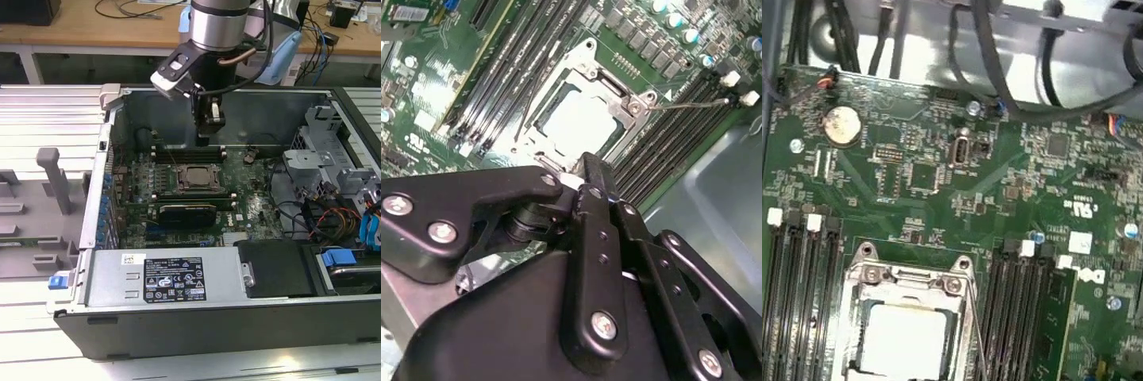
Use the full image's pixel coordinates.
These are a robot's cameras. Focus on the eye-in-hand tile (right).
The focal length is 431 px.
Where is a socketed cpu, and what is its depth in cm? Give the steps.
Position in the image: (901, 341)
Opposite edges: (863, 339), (944, 349)
Size in the image = sqrt((944 - 863)^2 + (349 - 339)^2) = 82 px
Physical size ≈ 4.6 cm
Distance from the camera = focal length * physical size / size in the image = 431 * 4.6 / 82 = 24.2 cm
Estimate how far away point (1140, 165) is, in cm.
25.2
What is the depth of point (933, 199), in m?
0.247
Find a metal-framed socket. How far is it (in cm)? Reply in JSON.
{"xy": [906, 280], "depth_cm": 24.3}
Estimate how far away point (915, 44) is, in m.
0.255
